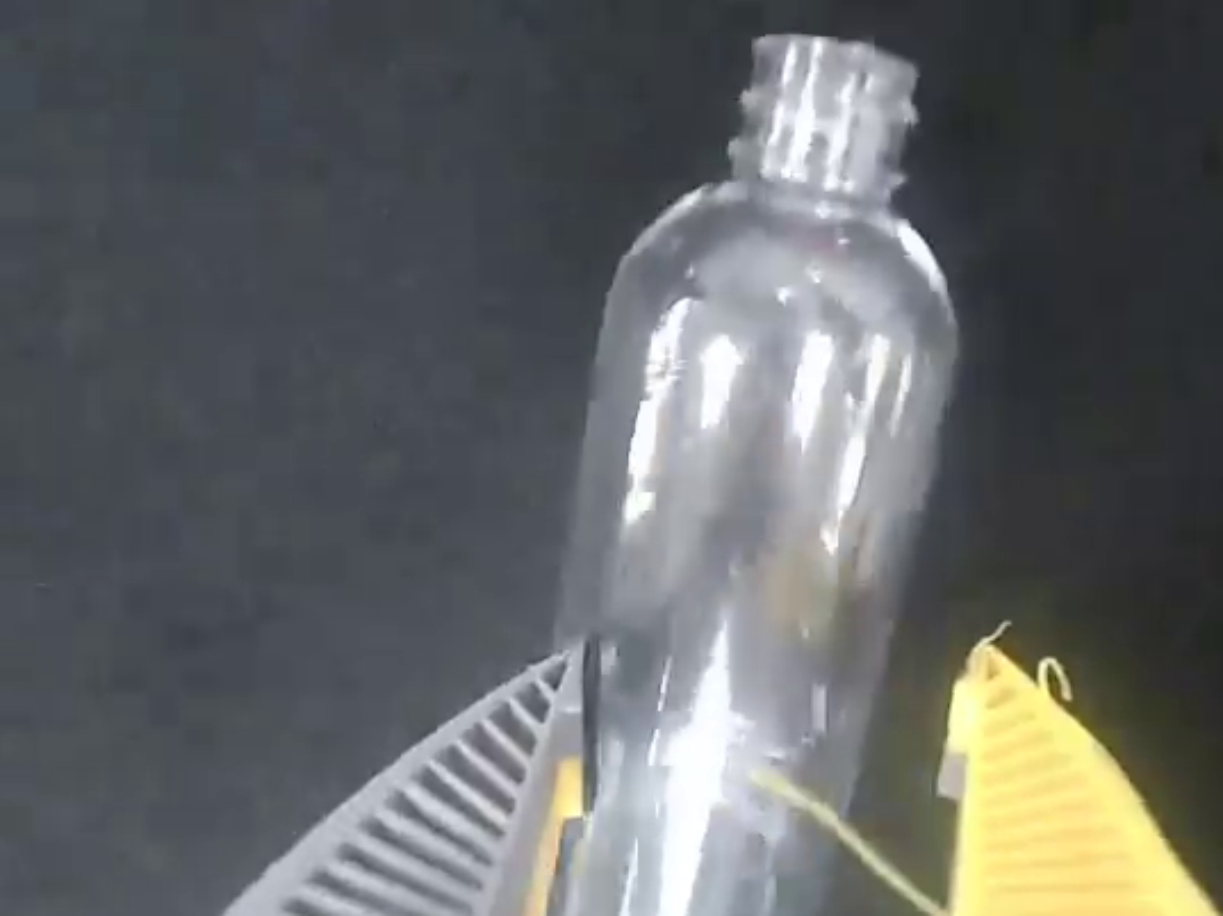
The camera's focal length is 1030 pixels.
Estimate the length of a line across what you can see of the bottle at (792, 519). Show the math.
Actual size ~ 4.3 cm
Endpoints: (579, 477), (909, 543)
Size in the image = sqrt((909 - 579)**2 + (543 - 477)**2) = 337 px
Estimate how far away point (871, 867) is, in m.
0.176
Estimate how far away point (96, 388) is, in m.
0.163
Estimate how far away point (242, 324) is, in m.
0.159
